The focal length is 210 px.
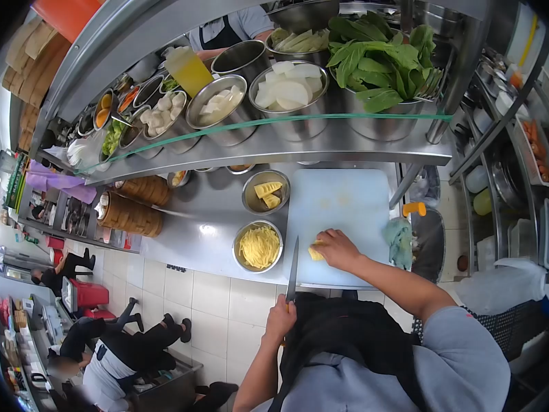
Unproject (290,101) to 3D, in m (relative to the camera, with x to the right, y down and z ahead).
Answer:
(0.021, -0.139, 0.255)

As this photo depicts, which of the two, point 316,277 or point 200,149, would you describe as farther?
point 316,277

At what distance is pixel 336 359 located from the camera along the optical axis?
1.024 ft

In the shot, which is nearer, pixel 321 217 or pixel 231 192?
pixel 321 217

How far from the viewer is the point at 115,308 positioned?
1780 mm

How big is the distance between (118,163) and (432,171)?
1466mm

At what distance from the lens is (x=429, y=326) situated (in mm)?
255

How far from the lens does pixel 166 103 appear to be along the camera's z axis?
352 millimetres

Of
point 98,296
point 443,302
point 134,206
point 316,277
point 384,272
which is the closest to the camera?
point 443,302

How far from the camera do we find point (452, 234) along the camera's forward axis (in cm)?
116.5

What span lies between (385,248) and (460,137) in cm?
139.8

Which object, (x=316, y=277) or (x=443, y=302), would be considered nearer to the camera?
(x=443, y=302)

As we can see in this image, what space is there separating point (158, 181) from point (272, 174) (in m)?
0.553

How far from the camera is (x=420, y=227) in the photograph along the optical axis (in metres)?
1.070

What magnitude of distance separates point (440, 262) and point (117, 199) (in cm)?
152.6

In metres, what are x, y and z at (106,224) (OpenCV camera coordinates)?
(-0.682, 0.070, 0.655)

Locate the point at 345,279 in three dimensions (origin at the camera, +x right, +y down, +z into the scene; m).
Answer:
(0.221, 0.230, 0.606)

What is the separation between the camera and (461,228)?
106.8cm

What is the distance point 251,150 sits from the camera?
413mm

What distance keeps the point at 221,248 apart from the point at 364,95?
74.1 cm

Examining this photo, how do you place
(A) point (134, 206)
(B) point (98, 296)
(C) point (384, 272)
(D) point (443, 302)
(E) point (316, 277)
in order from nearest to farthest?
(D) point (443, 302), (C) point (384, 272), (E) point (316, 277), (A) point (134, 206), (B) point (98, 296)

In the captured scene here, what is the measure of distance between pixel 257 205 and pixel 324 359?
56.4 cm

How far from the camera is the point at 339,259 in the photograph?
0.554 metres
